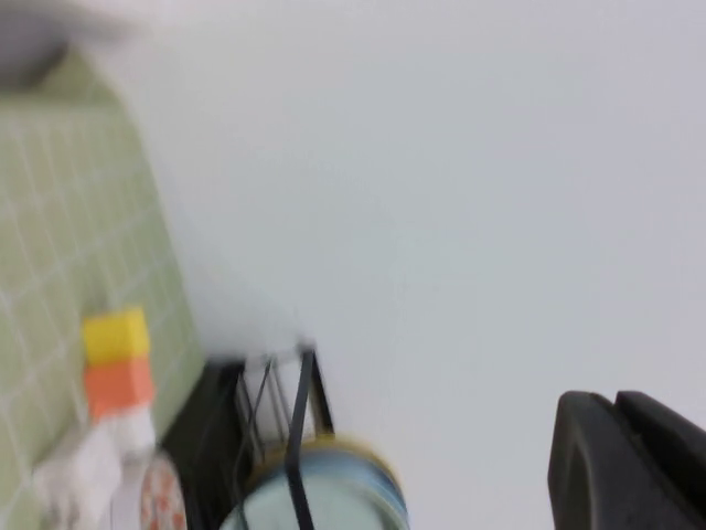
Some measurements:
> I'd like the distance from the camera to point (386, 496). Report lengths in millimetres. Answer in JSON.
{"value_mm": 645}
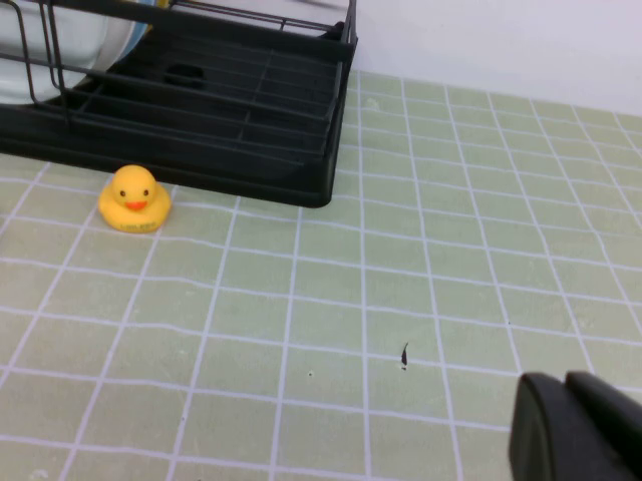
> I'd like the distance from the camera to point (112, 141). Report lengths in millimetres. Answer in JSON.
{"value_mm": 460}
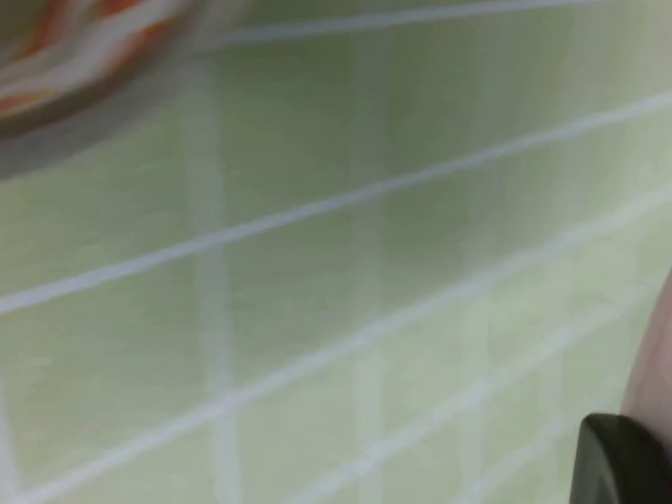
> I'd like the distance from the camera to point (484, 110). Report lengths in millimetres. Answer in JSON.
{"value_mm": 240}
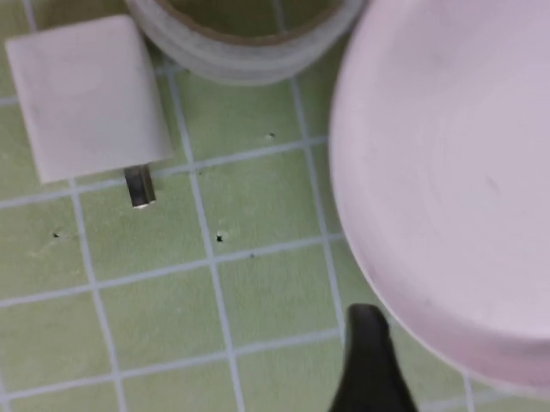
> I'd like the distance from the camera to point (266, 366). Report lengths in millimetres. Answer in JSON.
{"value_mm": 217}
